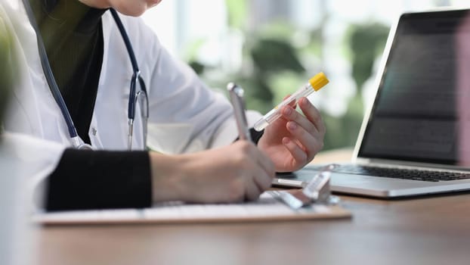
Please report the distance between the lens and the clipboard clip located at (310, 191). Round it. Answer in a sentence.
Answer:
From the lens, the clipboard clip located at (310, 191) is about 105 cm away.
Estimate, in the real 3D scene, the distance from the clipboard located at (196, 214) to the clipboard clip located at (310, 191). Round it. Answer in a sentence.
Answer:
Taking depth into account, the clipboard located at (196, 214) and the clipboard clip located at (310, 191) are 14 cm apart.
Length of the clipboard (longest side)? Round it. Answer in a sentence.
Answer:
End to end, the clipboard spans about 30 cm.
